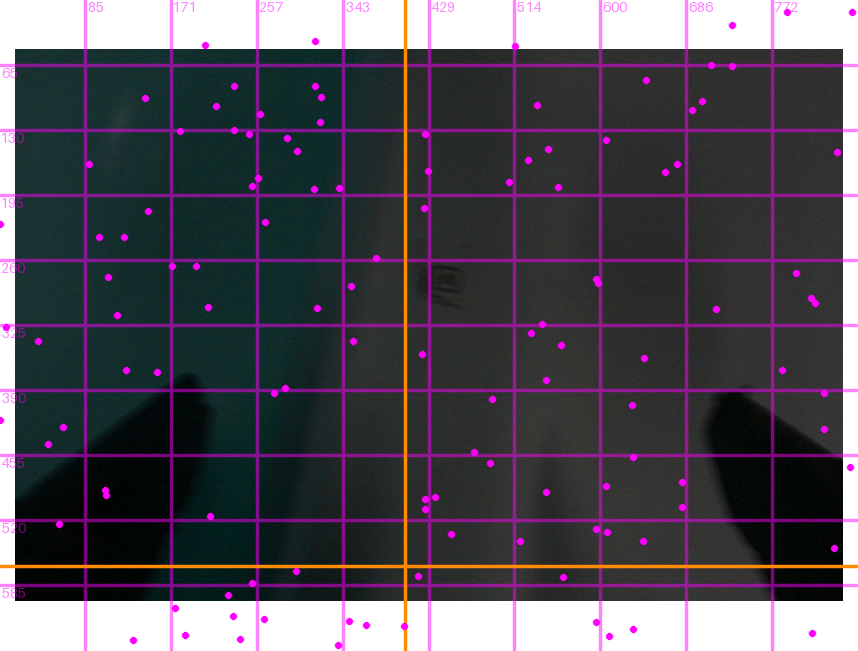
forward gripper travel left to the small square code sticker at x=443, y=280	3.0 inches
